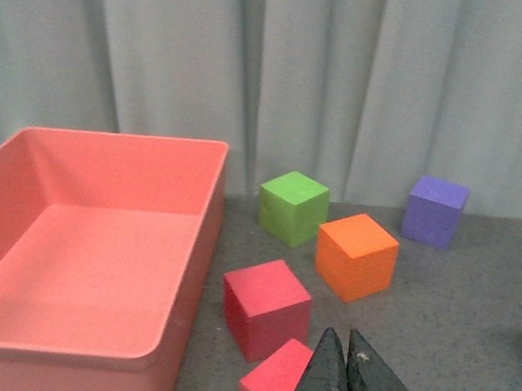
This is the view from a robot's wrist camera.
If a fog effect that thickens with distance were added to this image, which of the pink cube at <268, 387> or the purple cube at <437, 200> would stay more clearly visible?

The pink cube.

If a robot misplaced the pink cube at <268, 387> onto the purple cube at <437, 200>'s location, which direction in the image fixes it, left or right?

Left.

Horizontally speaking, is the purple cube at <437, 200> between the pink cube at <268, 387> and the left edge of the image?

No.

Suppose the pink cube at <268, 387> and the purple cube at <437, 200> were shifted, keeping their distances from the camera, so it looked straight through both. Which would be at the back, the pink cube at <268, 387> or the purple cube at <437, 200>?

The purple cube.

